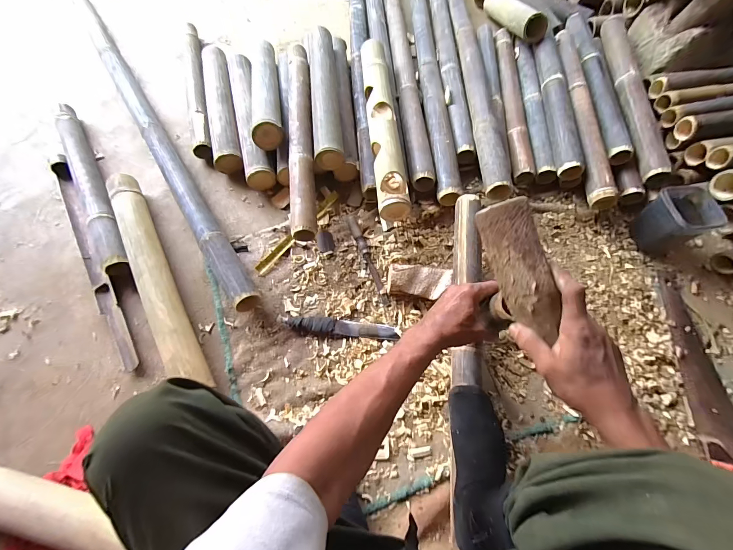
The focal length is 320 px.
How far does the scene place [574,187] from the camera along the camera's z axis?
0.852m

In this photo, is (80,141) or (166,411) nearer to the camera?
(166,411)

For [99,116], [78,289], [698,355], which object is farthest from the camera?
[99,116]

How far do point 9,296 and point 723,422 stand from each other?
1.520 meters

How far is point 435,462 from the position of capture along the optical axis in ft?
1.975

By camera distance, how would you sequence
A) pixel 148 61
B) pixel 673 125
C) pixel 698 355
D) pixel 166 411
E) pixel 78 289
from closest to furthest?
pixel 166 411
pixel 698 355
pixel 78 289
pixel 673 125
pixel 148 61

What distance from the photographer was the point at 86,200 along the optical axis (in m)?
0.785

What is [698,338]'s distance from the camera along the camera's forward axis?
0.688 m

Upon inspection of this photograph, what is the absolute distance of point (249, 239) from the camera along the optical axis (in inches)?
31.43

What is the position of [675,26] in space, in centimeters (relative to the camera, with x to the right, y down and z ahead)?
(89.8, -72.0, 93.0)

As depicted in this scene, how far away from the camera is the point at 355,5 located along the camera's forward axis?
1.153m

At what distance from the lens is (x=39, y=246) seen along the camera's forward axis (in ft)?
2.580

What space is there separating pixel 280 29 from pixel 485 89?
0.789m

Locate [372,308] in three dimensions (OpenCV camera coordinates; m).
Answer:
(0.015, 0.076, 0.730)

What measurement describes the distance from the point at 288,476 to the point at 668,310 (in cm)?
85.7

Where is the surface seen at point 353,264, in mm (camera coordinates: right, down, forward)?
(-32, -25, 775)

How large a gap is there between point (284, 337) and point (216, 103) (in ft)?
2.325

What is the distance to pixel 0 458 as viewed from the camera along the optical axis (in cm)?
60.5

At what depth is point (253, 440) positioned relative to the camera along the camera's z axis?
359mm

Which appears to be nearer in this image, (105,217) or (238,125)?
(105,217)

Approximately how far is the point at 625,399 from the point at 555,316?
0.101 meters

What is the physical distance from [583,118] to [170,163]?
107.6cm

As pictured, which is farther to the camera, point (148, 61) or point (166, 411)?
point (148, 61)
